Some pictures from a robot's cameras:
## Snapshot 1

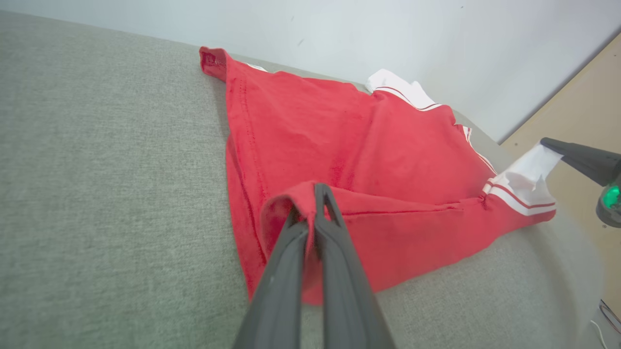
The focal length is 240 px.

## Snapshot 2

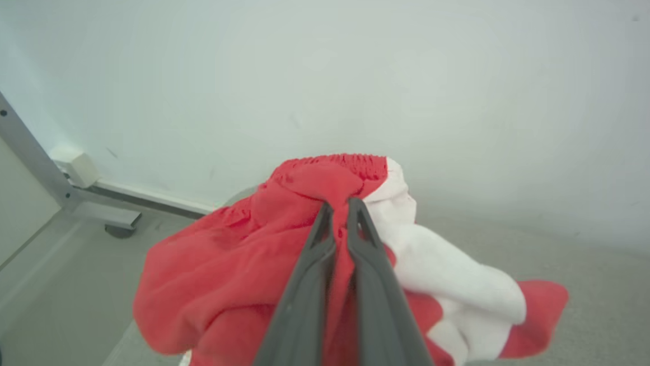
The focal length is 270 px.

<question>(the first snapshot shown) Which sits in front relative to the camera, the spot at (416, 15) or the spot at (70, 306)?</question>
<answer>spot at (70, 306)</answer>
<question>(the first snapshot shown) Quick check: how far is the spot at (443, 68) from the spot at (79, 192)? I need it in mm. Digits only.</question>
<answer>862</answer>
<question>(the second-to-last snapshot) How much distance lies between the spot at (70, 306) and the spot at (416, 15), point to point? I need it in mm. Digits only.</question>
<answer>745</answer>
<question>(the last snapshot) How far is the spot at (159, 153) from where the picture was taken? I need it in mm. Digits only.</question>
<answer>565</answer>
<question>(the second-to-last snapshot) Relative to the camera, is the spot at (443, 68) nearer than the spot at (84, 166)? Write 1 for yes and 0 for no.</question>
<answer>0</answer>
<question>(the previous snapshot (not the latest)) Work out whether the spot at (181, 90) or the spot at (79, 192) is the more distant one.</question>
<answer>spot at (181, 90)</answer>
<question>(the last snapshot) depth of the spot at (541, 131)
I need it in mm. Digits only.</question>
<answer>371</answer>
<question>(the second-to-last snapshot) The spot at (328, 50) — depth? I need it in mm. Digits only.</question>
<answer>540</answer>
